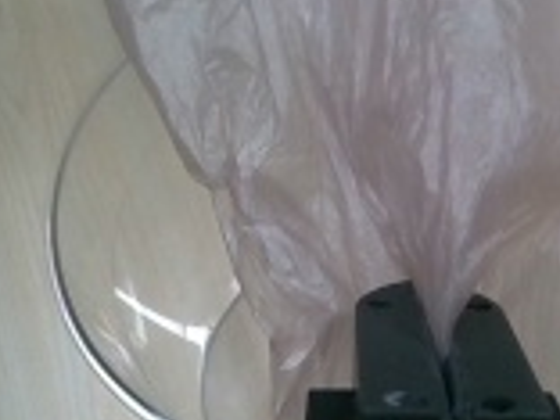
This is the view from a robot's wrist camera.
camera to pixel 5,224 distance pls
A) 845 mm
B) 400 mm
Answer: B
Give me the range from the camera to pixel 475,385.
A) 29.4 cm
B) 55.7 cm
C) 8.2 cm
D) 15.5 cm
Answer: C
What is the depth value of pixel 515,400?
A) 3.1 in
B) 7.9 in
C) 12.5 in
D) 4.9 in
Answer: A
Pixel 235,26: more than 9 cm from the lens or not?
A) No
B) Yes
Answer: B
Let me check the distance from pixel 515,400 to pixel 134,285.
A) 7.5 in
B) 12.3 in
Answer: B
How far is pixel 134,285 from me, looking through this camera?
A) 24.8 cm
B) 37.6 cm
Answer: B
